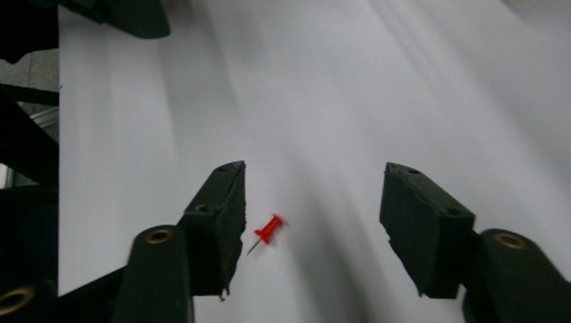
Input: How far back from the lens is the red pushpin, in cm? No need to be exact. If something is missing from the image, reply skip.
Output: Approximately 14 centimeters.
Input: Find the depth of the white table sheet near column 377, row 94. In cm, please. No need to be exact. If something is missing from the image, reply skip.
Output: The depth is 16 centimeters.
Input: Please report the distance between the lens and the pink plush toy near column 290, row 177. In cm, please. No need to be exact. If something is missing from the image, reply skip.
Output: skip
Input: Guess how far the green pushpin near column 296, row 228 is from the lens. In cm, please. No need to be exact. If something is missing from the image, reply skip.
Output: skip
